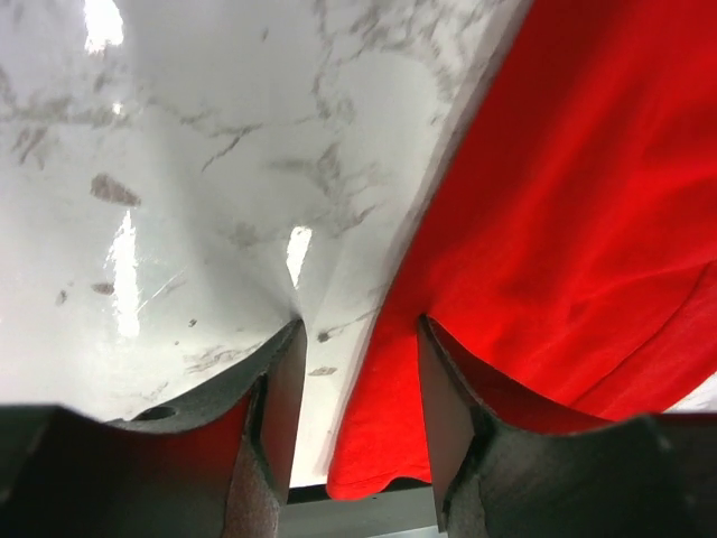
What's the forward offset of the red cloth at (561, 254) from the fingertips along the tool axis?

11 millimetres

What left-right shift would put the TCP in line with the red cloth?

right by 64 millimetres

